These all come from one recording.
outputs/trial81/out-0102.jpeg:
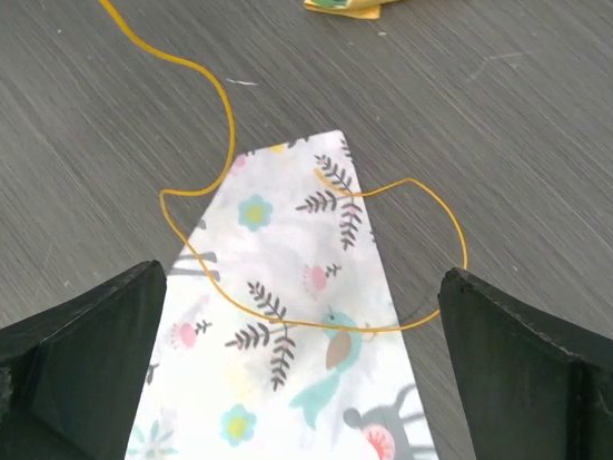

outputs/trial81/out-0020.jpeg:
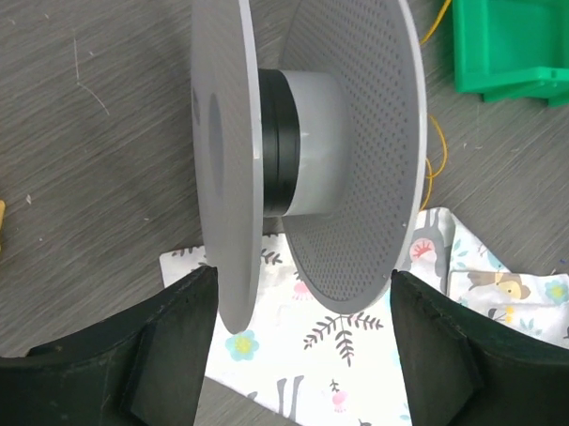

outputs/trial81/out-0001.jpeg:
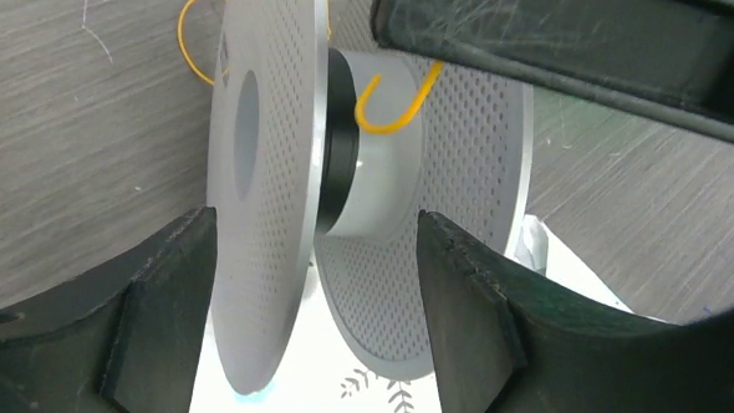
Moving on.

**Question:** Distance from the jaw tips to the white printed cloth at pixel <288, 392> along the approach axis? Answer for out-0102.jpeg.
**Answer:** 1.6 inches in the pointing direction.

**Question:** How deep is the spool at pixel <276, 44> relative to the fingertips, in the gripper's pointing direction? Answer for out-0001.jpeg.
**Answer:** 2.0 inches ahead.

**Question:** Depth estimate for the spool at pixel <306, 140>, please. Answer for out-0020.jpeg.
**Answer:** 7.7 inches from the camera.

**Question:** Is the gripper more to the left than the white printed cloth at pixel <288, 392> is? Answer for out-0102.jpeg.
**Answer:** Nope.

